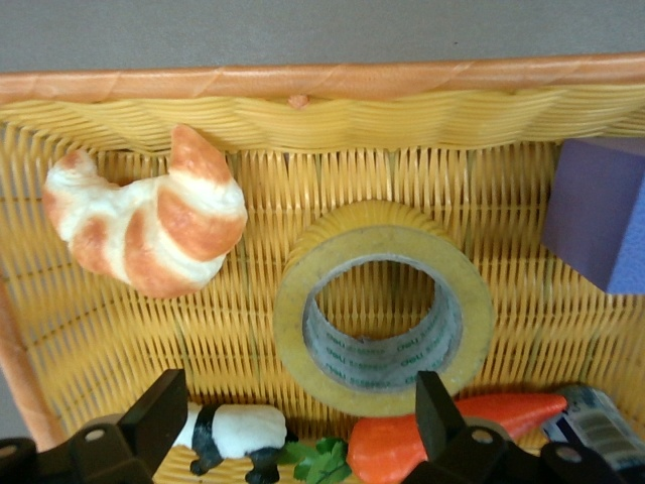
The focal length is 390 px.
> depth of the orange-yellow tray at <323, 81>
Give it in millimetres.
It's 150 millimetres away.
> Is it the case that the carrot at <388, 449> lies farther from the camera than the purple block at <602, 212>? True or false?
true
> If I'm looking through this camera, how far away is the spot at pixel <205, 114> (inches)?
Approximately 6.7 inches.
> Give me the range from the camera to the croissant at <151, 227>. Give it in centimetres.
Approximately 18.6 centimetres.
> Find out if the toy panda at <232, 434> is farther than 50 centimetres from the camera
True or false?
false
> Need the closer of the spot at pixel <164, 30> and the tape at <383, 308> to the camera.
The spot at pixel <164, 30> is in front.
